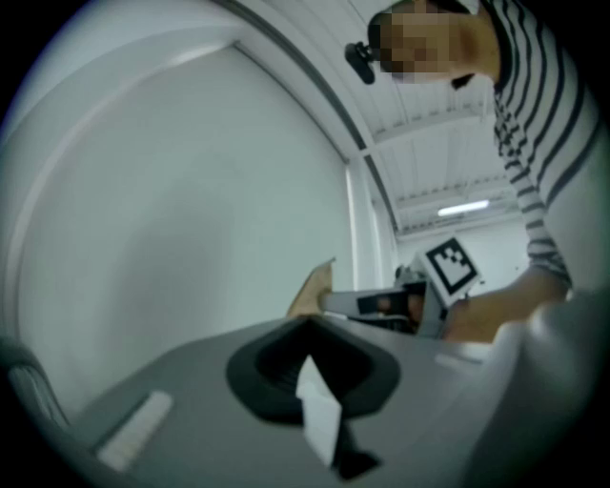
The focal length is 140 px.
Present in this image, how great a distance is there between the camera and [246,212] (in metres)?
0.432

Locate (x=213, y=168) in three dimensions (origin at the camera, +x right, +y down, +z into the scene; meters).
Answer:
(-0.271, -0.226, 0.354)

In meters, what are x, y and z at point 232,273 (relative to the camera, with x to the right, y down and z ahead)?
(-0.197, 0.078, 0.362)

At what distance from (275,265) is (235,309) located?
0.195 metres

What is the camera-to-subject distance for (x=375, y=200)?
7.133ft

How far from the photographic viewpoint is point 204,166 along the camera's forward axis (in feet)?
1.094

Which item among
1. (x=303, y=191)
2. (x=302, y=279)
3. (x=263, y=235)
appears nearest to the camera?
(x=263, y=235)

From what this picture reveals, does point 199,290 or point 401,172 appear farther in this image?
point 401,172

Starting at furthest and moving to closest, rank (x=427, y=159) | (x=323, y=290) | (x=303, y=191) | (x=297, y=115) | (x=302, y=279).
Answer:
1. (x=427, y=159)
2. (x=297, y=115)
3. (x=303, y=191)
4. (x=302, y=279)
5. (x=323, y=290)

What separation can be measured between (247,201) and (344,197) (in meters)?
0.981

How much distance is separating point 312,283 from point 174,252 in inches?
12.29

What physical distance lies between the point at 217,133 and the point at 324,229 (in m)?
0.669

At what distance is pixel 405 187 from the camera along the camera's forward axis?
7.132 feet

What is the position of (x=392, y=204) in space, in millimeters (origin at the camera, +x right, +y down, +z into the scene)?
(1600, -733, 2350)

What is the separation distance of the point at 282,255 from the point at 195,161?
0.413 m

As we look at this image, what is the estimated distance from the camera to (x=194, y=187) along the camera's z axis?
12.18 inches

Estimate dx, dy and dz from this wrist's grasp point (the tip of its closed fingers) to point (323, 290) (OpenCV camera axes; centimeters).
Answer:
(1.7, 0.8, 7.5)

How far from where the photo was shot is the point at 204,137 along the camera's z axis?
332 millimetres

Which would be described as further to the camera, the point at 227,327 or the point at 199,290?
the point at 227,327

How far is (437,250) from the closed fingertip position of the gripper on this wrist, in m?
0.139

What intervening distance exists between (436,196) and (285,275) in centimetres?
321.3

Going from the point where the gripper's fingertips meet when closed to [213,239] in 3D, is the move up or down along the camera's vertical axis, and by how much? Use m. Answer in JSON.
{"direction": "up", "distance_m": 0.065}

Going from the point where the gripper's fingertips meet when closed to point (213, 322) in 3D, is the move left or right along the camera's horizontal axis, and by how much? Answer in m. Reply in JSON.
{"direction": "left", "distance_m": 0.232}

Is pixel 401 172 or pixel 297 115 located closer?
pixel 297 115

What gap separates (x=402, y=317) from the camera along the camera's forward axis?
12.7 centimetres

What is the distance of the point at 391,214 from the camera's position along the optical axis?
9.630 feet

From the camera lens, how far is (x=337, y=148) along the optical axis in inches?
51.92
